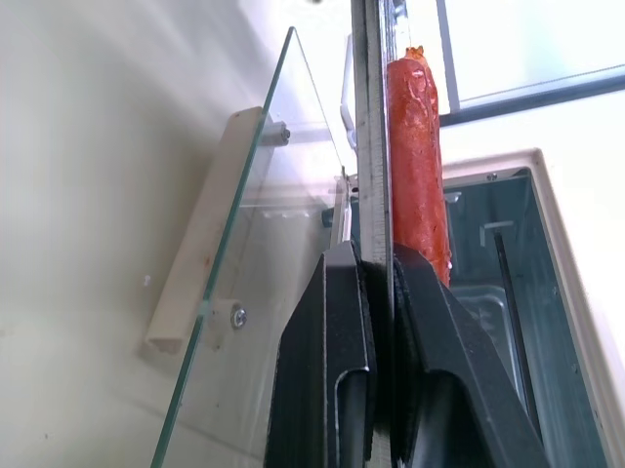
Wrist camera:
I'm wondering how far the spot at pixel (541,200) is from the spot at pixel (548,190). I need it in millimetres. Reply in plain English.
The segment joining the spot at pixel (548,190) and the spot at pixel (541,200) has a length of 7 mm.
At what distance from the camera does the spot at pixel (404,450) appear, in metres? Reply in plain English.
The estimated depth of the spot at pixel (404,450) from the camera is 0.064 m.
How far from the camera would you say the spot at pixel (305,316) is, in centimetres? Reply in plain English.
The camera sees the spot at pixel (305,316) at a depth of 6.5 cm.
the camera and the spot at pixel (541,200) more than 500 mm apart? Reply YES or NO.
NO
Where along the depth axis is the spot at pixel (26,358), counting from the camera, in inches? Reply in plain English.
In this image, the depth of the spot at pixel (26,358) is roughly 4.7 in.
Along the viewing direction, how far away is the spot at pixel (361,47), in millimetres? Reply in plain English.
The spot at pixel (361,47) appears at a camera distance of 82 mm.
